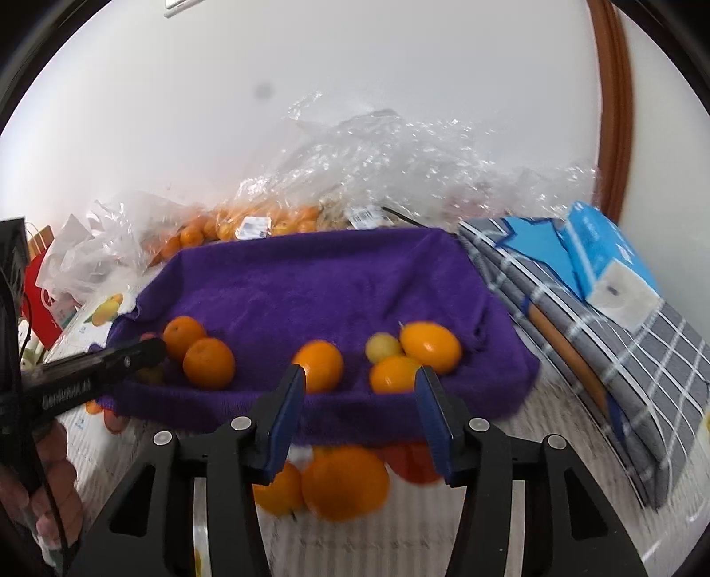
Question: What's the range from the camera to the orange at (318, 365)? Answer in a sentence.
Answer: The camera depth at the orange at (318, 365) is 163 millimetres.

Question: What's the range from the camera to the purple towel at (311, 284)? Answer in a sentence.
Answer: The camera depth at the purple towel at (311, 284) is 274 millimetres.

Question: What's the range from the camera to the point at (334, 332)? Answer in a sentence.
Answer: The camera depth at the point at (334, 332) is 218 millimetres.

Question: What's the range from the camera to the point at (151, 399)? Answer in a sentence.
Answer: The camera depth at the point at (151, 399) is 137 millimetres.

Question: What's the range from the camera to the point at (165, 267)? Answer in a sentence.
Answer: The camera depth at the point at (165, 267) is 266 millimetres.

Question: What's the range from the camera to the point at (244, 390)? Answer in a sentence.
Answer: The camera depth at the point at (244, 390) is 176 millimetres.

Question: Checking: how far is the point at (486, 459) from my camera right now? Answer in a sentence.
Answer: From the lens, the point at (486, 459) is about 59 millimetres away.

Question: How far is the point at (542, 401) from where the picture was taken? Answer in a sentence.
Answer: The z-distance from the camera to the point at (542, 401) is 157 millimetres.

